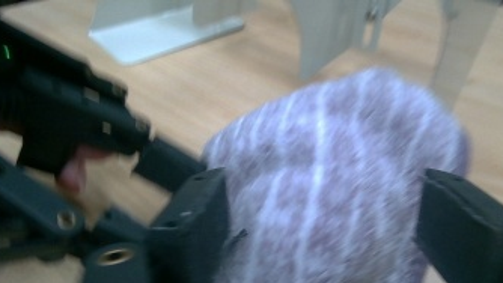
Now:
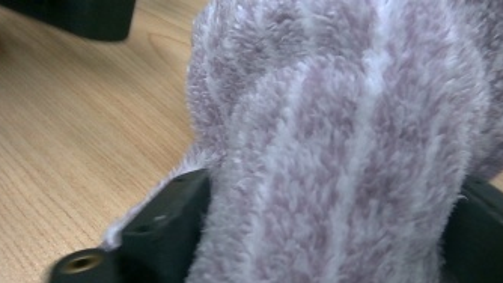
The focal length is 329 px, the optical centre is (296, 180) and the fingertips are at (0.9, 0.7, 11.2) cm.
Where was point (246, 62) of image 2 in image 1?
[246, 170]
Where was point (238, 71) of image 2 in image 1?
[241, 174]
